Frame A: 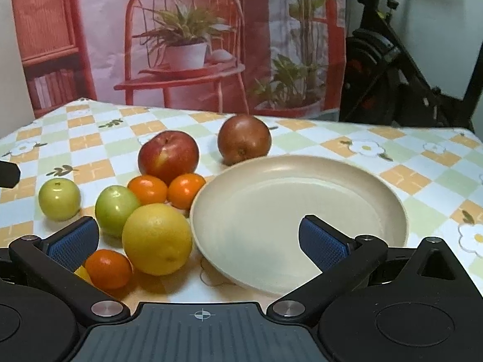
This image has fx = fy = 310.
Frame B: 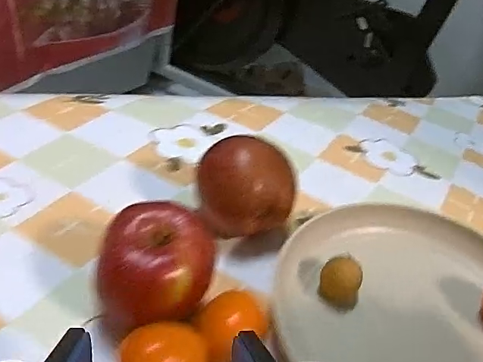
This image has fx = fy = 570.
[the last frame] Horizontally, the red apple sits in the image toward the left.
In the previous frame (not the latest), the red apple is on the left.
